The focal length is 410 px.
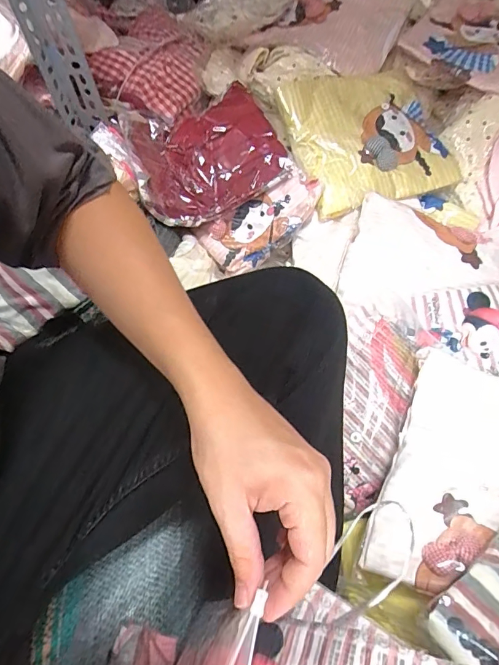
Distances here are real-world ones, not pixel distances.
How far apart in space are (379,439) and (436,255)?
0.850 ft

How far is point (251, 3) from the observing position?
68.2 cm

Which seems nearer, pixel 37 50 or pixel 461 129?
pixel 37 50

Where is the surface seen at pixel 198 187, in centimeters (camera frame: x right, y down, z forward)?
(-7.9, -22.7, 64.7)

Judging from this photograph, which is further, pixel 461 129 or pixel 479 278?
pixel 461 129

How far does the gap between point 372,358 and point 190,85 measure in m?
0.570

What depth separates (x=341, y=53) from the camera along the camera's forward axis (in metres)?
0.685

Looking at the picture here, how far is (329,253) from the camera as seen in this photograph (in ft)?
2.040

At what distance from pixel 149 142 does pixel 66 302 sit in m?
0.303

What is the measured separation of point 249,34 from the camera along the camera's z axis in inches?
28.07

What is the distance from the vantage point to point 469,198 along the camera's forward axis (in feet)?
2.174

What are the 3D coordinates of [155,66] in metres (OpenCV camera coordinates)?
(-0.162, -0.456, 0.709)

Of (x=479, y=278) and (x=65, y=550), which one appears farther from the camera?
(x=479, y=278)

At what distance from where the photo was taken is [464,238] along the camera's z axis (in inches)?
22.75

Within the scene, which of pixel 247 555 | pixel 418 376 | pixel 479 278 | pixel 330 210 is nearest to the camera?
pixel 247 555

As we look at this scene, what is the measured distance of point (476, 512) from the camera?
44.1 cm

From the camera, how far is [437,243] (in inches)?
22.30

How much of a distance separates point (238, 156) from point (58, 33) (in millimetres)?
304

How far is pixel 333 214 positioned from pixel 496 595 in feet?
1.610

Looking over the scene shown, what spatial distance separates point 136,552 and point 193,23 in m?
0.858

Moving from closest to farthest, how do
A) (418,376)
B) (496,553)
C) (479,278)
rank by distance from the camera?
(496,553) < (418,376) < (479,278)

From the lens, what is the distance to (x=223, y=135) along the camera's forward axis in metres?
0.639

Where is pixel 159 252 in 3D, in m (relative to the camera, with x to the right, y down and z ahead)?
(-0.069, -0.062, 0.318)
